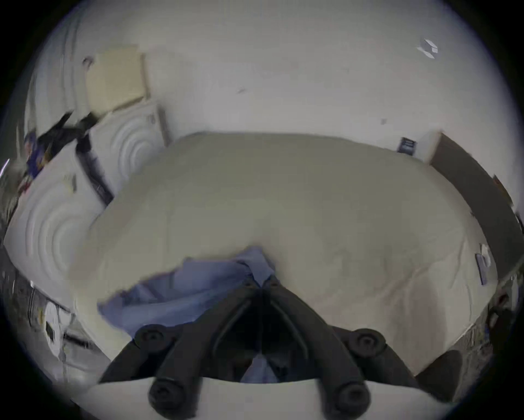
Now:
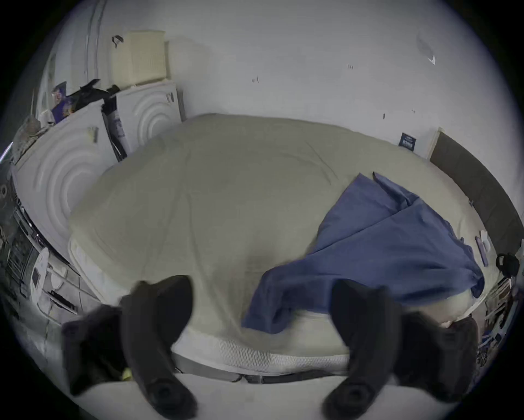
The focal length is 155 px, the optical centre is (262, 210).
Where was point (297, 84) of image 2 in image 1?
[288, 93]
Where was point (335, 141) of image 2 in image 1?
[333, 168]
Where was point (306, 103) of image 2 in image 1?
[299, 114]
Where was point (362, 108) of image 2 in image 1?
[361, 115]
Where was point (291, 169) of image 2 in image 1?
[280, 234]
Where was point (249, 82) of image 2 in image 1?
[234, 95]
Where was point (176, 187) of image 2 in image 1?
[161, 263]
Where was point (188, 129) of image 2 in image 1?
[171, 161]
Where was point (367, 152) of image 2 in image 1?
[368, 179]
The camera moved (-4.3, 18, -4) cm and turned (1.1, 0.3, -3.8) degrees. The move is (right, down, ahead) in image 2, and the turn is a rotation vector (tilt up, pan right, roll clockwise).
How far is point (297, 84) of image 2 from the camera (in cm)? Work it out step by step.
Match in image 1: (288, 93)
Lens distortion: too large to triangulate
Estimated depth ≈ 80.9 cm
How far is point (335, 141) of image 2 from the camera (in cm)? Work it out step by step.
Match in image 1: (333, 168)
Lens distortion: too large to triangulate
Estimated depth ≈ 62.4 cm
